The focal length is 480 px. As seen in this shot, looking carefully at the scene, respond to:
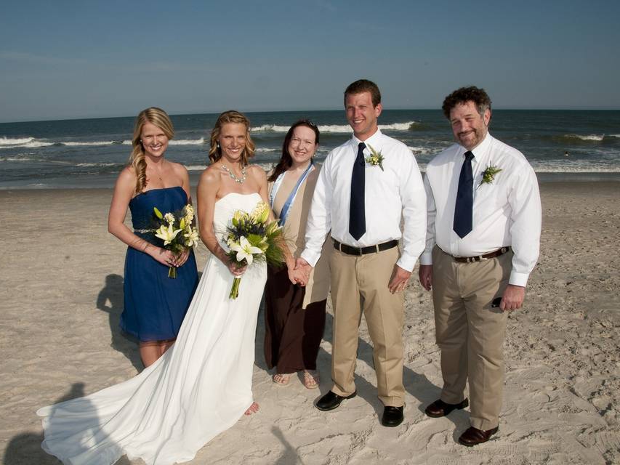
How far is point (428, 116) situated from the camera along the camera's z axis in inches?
2908

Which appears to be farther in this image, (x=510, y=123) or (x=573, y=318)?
(x=510, y=123)

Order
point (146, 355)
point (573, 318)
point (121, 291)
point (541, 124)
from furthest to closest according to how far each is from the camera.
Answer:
point (541, 124) → point (121, 291) → point (573, 318) → point (146, 355)

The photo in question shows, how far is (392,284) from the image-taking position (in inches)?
141

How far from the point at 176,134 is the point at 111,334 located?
43055mm

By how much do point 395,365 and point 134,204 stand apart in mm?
2462

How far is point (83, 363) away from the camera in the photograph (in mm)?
4962

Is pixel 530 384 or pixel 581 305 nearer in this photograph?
pixel 530 384

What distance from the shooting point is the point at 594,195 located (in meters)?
14.7

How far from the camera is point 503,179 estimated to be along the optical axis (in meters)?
3.24

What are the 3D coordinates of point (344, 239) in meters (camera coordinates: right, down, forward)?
(0.26, 0.05, 3.65)

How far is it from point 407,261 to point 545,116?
246 ft

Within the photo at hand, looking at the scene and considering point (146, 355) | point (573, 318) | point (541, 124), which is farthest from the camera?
point (541, 124)

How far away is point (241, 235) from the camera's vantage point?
11.6 feet

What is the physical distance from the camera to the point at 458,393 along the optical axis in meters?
3.98

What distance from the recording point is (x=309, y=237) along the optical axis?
391cm

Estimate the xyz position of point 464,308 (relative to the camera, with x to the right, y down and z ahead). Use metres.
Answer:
(1.17, 0.58, 3.68)

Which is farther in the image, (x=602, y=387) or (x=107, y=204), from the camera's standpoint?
(x=107, y=204)

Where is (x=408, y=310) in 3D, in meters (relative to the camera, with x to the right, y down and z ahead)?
(1.29, 1.03, 6.37)

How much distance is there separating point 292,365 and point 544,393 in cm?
226

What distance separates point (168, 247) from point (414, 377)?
2657 millimetres

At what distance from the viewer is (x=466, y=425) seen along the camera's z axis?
12.8 feet

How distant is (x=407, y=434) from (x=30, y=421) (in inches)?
121
